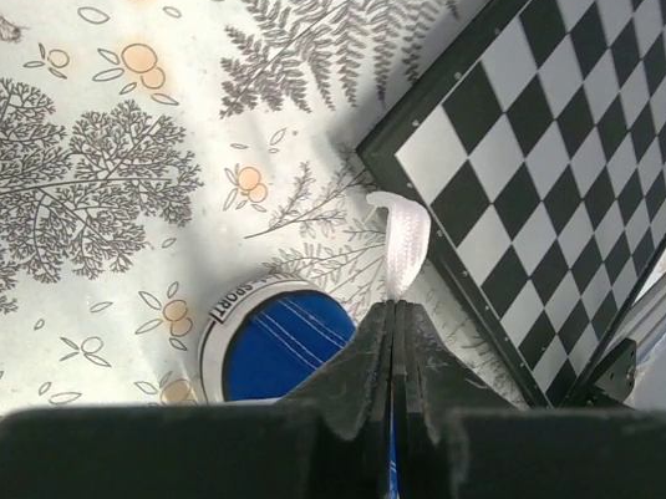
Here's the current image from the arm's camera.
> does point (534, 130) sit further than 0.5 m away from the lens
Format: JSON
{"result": false}
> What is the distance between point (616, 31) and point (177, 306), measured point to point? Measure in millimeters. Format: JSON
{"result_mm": 315}
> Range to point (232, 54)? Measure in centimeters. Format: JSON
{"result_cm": 21.3}
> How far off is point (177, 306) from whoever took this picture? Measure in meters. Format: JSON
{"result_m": 0.226}
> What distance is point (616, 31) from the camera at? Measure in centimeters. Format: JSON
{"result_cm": 32.7}
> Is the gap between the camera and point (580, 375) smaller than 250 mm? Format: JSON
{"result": false}
